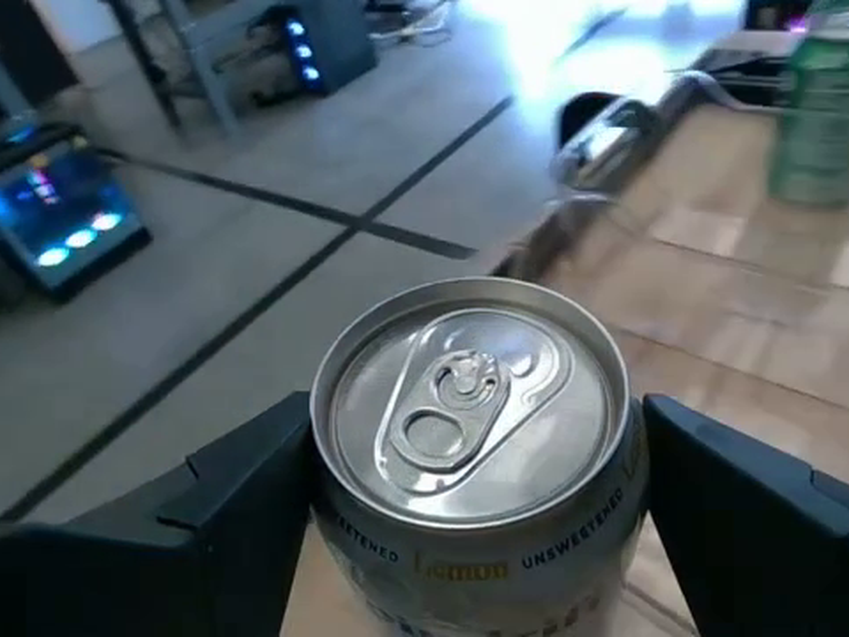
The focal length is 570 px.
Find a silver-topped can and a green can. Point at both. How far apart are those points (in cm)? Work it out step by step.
Silver-topped can: pixel (480, 425), depth: about 9.3 cm
Green can: pixel (844, 61), depth: about 35.3 cm
Offset in the image plane: about 30.9 cm
Depth offset = 35.3 - 9.3 = 26.0 cm
Total distance = sqrt(offset in the image plane^2 + depth offset^2) = sqrt(30.9^2 + 26.0^2) = 40.4 cm
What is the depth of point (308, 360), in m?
1.706
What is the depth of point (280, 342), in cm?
179.7
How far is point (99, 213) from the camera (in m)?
2.311
